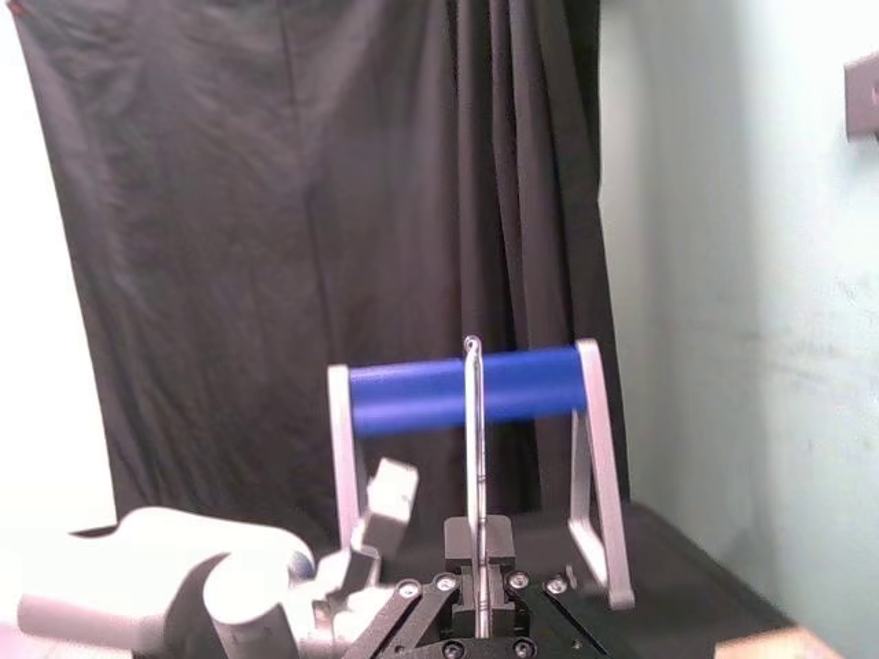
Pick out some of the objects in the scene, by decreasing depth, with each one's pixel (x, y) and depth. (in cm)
black curtain: [257, 197]; 128.7 cm
blue roller metal frame: [396, 398]; 58.4 cm

